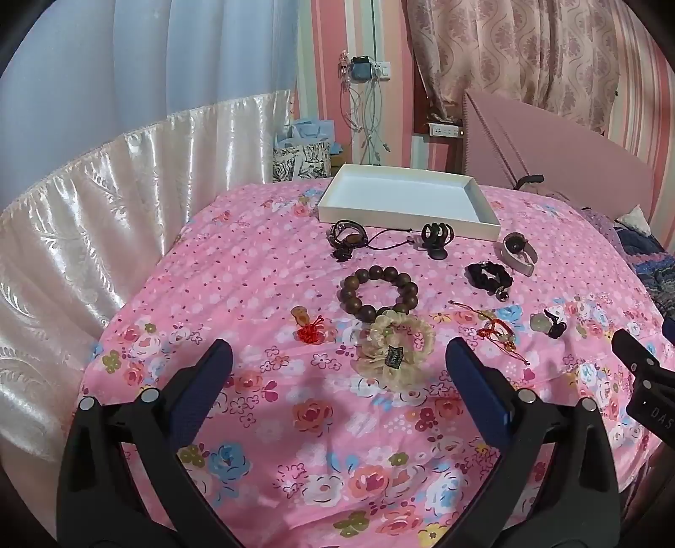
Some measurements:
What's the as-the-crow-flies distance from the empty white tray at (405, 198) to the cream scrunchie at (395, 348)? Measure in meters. 0.375 meters.
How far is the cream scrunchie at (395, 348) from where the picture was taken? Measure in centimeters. 24.6 centimeters.
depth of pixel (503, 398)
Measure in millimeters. 62 millimeters.
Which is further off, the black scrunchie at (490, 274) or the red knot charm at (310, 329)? The black scrunchie.
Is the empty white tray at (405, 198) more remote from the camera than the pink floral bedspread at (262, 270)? Yes.
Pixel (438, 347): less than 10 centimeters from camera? No.
